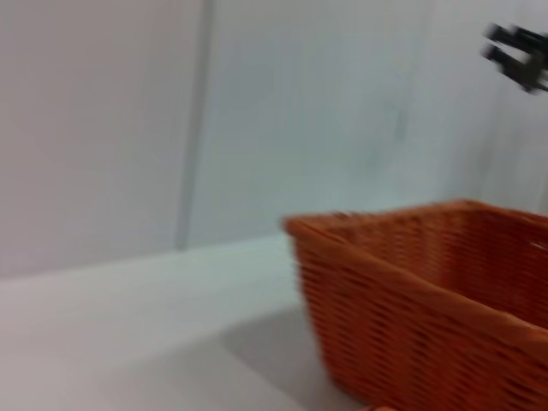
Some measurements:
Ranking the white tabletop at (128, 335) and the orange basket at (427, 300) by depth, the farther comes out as the white tabletop.
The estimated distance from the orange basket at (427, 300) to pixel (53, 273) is 0.325 meters.
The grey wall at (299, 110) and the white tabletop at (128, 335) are 0.330 meters apart.
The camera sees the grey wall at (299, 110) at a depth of 0.602 meters.
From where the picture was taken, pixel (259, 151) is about 0.580 meters away.
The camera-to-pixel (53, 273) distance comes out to 0.453 meters.
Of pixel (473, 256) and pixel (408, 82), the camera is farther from pixel (408, 82).
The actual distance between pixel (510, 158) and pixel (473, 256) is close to 0.705 meters.
